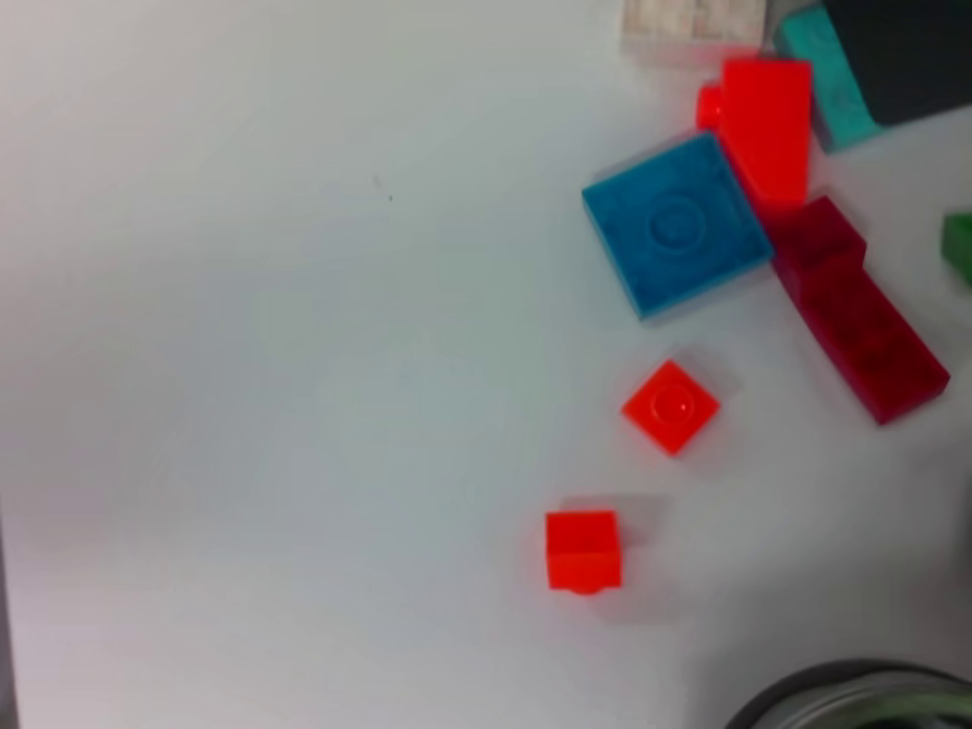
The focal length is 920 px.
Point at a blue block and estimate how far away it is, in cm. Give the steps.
Position in the image: (676, 224)
Endpoints: (611, 257), (741, 192)
Span in pixels = √((741 − 611)² + (257 − 192)²) = 145 px
True span ≈ 3.2 cm
Distance from the camera = focal length × true span ÷ span in pixels = 920 × 3.2 ÷ 145 = 20.3 cm
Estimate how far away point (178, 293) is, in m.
0.220
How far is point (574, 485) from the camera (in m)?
0.207
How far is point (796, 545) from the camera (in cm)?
20.1
